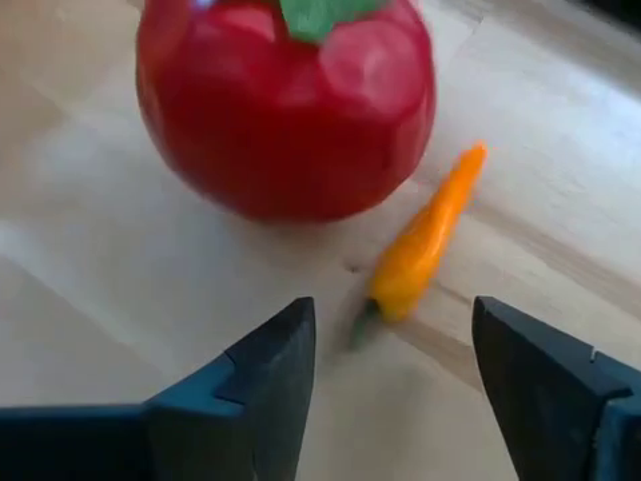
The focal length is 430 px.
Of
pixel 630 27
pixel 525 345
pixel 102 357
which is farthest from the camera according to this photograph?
pixel 630 27

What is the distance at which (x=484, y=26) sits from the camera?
150mm

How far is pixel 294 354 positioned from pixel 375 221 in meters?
0.06

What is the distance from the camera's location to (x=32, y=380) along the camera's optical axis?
12.2 centimetres

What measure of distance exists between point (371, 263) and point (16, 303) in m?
0.10

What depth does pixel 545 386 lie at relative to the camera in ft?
0.23

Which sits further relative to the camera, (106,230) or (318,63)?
(106,230)

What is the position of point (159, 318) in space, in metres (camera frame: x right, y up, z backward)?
(-0.044, -0.022, -0.125)

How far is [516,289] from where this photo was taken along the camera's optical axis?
0.402 feet

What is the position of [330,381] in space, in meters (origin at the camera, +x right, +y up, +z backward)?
(0.003, -0.038, -0.118)

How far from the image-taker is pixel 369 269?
4.97 inches

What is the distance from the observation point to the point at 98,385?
0.396 ft

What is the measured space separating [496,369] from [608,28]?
0.14 m

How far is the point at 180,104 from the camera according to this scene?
0.08m

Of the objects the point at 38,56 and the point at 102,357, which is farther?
the point at 38,56

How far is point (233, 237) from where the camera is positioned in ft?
0.43

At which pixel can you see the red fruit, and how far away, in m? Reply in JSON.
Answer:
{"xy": [283, 108], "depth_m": 0.078}
